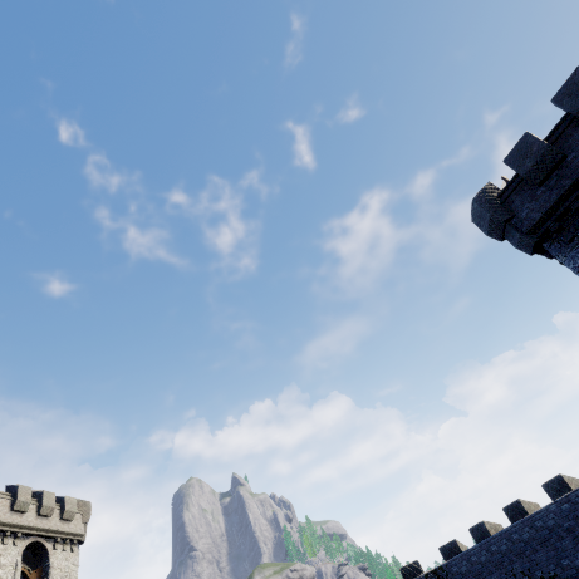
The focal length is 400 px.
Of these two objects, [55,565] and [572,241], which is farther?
[55,565]

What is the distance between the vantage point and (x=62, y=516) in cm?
3474

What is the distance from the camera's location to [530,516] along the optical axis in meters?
18.2

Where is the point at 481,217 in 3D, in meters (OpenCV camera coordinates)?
(8.32, -3.14, 17.22)

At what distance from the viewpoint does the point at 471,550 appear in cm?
2041

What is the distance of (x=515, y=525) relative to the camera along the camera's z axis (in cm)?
1871

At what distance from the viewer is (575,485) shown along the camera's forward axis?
824 inches

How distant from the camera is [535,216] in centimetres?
1548

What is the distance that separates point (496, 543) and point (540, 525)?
2613 millimetres

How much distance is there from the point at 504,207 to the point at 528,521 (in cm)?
1412

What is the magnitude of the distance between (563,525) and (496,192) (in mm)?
14385

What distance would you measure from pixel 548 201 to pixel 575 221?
1.20m

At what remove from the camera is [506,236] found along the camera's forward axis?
1673cm

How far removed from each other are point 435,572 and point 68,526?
99.6ft

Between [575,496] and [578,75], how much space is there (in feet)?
54.3

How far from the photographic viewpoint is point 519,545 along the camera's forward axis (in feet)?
60.7

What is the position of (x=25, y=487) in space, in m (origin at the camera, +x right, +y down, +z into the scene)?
(-20.84, 15.61, 32.36)

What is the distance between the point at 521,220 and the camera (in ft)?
52.2

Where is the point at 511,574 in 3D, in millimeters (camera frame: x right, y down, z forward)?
(10271, 13106, 18693)
